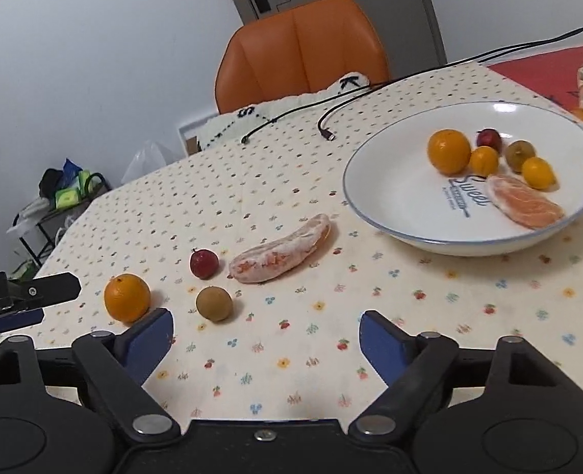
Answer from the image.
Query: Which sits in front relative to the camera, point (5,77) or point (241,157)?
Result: point (241,157)
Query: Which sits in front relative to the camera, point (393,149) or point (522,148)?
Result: point (522,148)
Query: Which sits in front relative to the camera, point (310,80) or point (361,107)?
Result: point (361,107)
